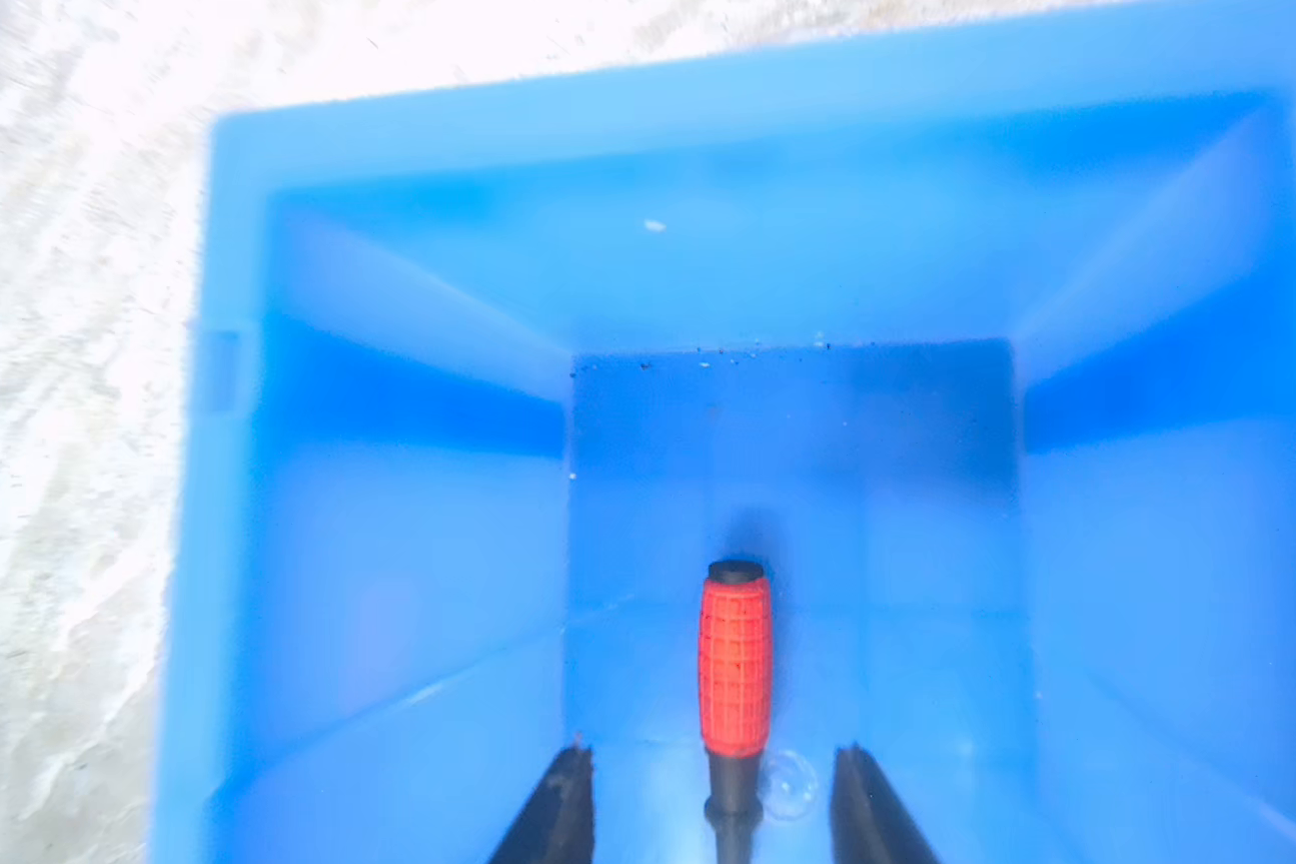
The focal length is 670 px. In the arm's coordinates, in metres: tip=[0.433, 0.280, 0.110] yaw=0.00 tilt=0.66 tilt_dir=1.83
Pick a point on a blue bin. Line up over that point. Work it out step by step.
Blue bin: pixel (424, 470)
Going straight down, the gripper lands at: (769, 671)
Offset right in the picture: about -0.062 m
Offset up in the picture: about 0.044 m
Picture right, in the arm's axes = (cos(yaw), sin(yaw)) = (cos(0.00), sin(0.00)) = (1.000, 0.000)
Picture up, in the arm's axes = (-sin(yaw), cos(yaw)) = (0.000, 1.000)
Move = offset right * picture right + offset up * picture up = -0.062 * (1.000, 0.000) + 0.044 * (0.000, 1.000) = (-0.062, 0.044) m
Goal = tip + move = (0.433, 0.280) + (-0.062, 0.044) = (0.371, 0.324) m
Length of the move = sqrt((-0.062)^2 + 0.044^2) = 0.076 m
Lined up before moving (within 0.02 m)? 0.076 >= 0.02, so no
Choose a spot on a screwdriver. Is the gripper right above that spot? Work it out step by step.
Screwdriver: pixel (735, 665)
Going straight down, the gripper lands at: (769, 671)
Offset right in the picture: about -0.008 m
Offset up in the picture: about 0.002 m
Picture right, in the arm's axes = (cos(yaw), sin(yaw)) = (cos(0.00), sin(0.00)) = (1.000, 0.000)
Picture up, in the arm's axes = (-sin(yaw), cos(yaw)) = (0.000, 1.000)
Move = offset right * picture right + offset up * picture up = -0.008 * (1.000, 0.000) + 0.002 * (0.000, 1.000) = (-0.008, 0.002) m
Goal = tip + move = (0.433, 0.280) + (-0.008, 0.002) = (0.425, 0.282) m
Length of the move = sqrt((-0.008)^2 + 0.002^2) = 0.008 m
Lined up (within 0.02 m)? 0.008 < 0.02, so yes
